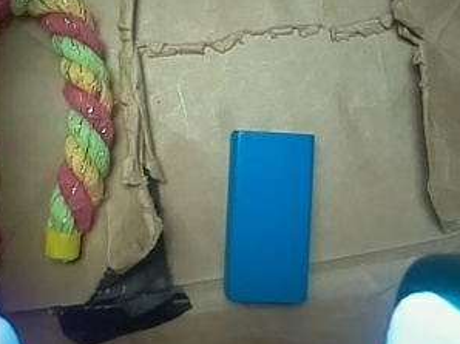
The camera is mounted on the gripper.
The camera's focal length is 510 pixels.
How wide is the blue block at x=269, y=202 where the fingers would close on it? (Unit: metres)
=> 0.029 metres
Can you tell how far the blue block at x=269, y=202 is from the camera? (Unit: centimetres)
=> 17.9 centimetres
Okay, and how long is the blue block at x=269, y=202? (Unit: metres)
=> 0.059 metres
